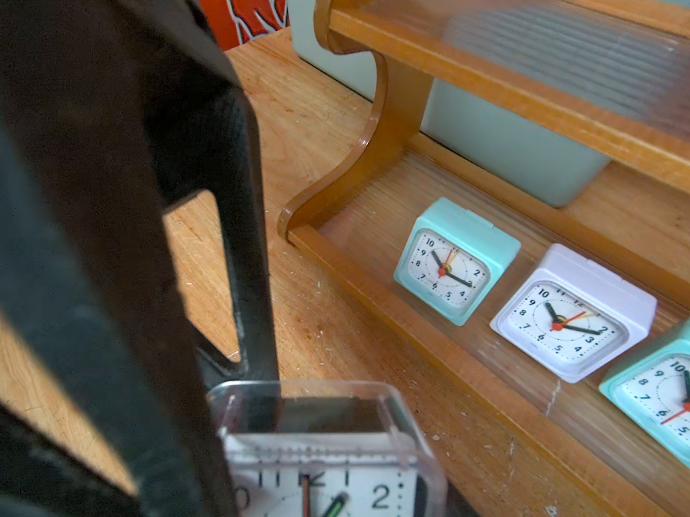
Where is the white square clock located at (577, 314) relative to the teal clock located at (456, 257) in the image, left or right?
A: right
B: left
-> A
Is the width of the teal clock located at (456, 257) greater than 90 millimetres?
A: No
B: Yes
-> A
